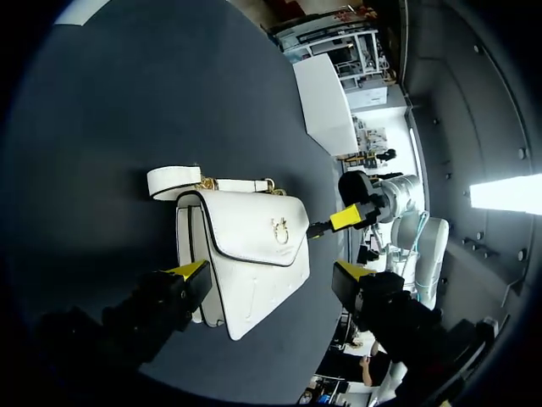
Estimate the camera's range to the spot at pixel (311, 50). 2193 millimeters
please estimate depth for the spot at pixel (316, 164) 587 millimeters
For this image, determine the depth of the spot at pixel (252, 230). 177 millimeters
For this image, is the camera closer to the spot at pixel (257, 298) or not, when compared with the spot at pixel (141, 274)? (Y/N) N
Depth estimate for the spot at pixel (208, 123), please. 206 millimeters
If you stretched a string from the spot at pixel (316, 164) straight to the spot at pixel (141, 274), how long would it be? 572 millimeters
